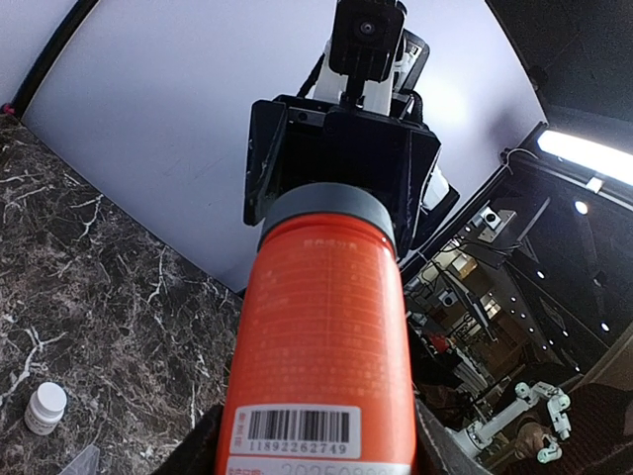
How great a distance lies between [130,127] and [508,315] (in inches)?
249.61

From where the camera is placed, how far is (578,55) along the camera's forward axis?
2.019 m

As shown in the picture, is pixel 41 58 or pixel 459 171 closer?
pixel 41 58

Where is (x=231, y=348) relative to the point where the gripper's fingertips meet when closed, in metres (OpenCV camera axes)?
(-0.141, 0.145, 0.494)

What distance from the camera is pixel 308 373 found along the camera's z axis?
0.068 metres

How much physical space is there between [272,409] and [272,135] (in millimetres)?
143

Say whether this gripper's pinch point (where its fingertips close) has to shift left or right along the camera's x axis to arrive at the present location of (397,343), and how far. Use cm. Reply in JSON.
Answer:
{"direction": "right", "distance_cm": 2.0}

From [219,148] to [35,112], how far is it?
463mm

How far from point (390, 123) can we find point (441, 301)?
2.993 ft

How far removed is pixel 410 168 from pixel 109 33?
0.726 m

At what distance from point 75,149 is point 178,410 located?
0.603 metres

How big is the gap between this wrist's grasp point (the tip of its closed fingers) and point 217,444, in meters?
0.034

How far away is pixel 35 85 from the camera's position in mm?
523

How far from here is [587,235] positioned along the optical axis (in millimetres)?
3128

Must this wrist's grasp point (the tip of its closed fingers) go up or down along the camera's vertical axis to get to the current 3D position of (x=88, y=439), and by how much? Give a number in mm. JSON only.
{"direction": "down", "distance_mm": 150}

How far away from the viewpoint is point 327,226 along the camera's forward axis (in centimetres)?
10.0

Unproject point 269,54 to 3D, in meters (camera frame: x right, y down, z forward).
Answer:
(-0.080, -0.381, 0.629)

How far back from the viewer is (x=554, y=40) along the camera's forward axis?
198.4cm

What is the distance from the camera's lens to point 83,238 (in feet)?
1.552

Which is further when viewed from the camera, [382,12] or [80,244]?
[80,244]

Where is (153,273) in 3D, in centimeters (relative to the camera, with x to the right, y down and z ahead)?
(-27.9, 6.2, 56.9)

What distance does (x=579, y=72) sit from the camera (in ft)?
6.878

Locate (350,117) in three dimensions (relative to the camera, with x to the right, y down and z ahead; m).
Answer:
(0.025, -0.072, 0.190)

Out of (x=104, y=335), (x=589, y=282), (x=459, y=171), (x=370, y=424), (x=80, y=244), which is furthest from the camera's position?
(x=589, y=282)

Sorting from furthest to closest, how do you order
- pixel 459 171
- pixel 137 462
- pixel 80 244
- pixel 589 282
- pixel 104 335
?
pixel 589 282 > pixel 459 171 > pixel 80 244 > pixel 104 335 > pixel 137 462

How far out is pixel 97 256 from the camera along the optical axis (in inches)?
18.71

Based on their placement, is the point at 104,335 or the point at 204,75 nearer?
the point at 104,335
